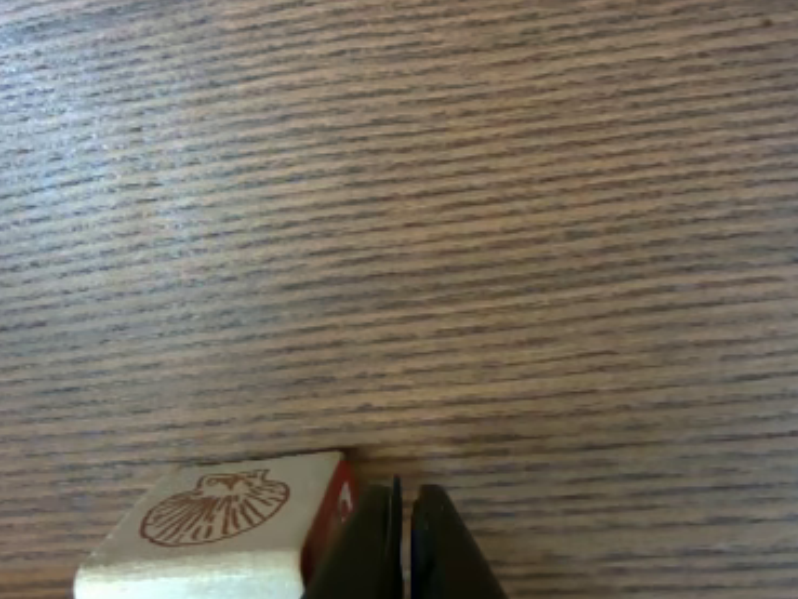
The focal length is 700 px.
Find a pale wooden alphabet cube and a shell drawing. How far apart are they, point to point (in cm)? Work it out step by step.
Pale wooden alphabet cube: at (191, 578), depth ~ 8.4 cm
Shell drawing: at (206, 513), depth ~ 9.6 cm
Offset in the image plane ~ 0.4 cm
Depth offset = 9.6 - 8.4 = 1.2 cm
Total distance = sqrt(offset in the image plane**2 + depth offset**2) = sqrt(0.4**2 + 1.2**2) = 1.3 cm
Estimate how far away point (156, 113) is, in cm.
10.5
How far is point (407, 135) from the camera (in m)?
0.10
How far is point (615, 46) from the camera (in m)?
0.10
